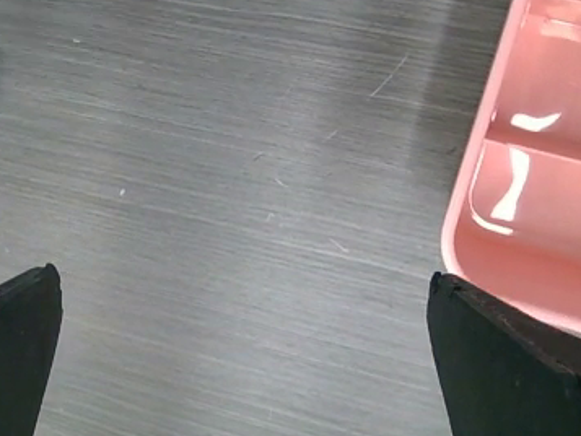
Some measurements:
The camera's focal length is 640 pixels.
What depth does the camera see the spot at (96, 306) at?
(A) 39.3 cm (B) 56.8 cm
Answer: A
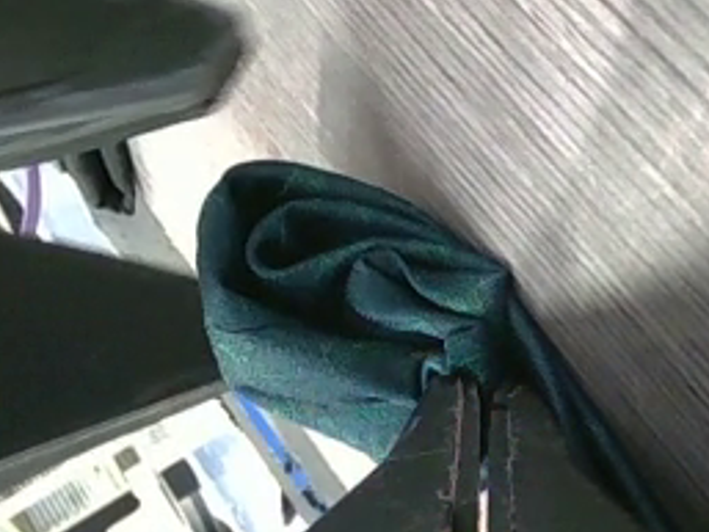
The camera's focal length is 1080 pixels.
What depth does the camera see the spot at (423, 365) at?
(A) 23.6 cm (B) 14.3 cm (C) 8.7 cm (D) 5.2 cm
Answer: B
